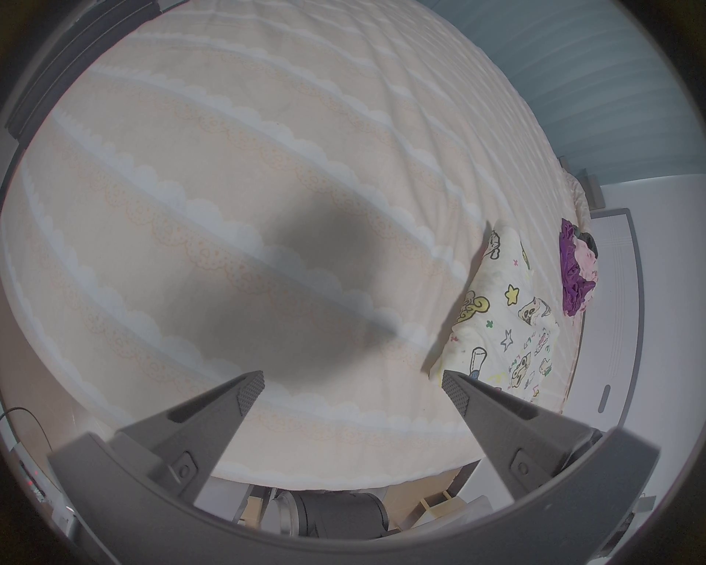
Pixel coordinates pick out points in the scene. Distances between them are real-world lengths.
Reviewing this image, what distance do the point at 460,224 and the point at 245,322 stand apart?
20.6 centimetres

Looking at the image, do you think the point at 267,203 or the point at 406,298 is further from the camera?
the point at 406,298

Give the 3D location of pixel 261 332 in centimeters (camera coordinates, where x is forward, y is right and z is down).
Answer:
(10.5, -5.4, 3.0)

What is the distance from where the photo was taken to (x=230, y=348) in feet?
0.319

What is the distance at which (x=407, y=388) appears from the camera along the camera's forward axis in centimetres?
14.6

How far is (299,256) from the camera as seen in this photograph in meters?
0.115

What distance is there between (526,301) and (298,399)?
243 millimetres

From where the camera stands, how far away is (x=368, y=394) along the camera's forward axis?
0.131 m

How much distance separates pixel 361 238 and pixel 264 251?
0.212 ft

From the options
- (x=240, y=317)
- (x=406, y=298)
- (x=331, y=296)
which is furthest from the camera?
(x=406, y=298)

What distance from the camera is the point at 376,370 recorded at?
0.134 metres

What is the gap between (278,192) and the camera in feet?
0.362

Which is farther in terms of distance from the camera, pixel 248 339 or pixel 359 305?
pixel 359 305

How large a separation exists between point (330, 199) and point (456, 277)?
0.445ft

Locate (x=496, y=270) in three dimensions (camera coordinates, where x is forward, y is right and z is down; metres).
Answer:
(0.156, 0.138, -0.011)

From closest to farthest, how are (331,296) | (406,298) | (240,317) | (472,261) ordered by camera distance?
(240,317)
(331,296)
(406,298)
(472,261)

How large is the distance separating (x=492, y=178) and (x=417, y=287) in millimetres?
218

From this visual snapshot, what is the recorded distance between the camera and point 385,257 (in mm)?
139

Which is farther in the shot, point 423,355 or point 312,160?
point 423,355

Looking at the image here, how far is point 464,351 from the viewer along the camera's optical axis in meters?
0.137

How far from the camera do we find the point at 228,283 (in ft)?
0.323

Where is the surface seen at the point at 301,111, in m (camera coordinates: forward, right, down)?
(0.115, -0.039, -0.133)
